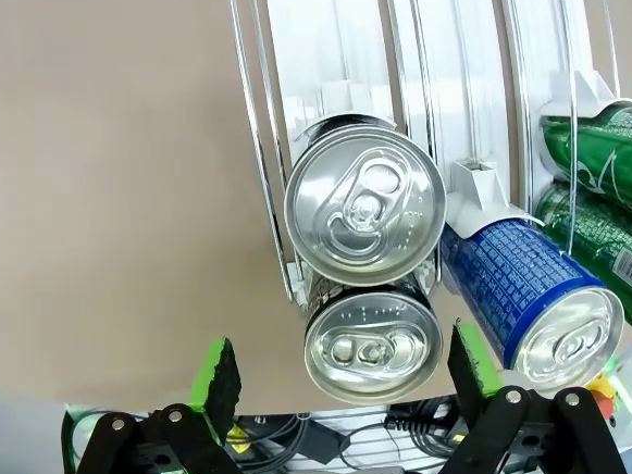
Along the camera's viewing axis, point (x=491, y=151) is 229 mm out.
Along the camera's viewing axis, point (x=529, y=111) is 218 mm out.
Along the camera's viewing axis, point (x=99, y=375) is 313 mm out.
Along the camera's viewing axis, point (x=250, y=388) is 307 mm out.
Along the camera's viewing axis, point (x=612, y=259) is 155 mm out.
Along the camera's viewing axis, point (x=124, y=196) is 254 mm out.
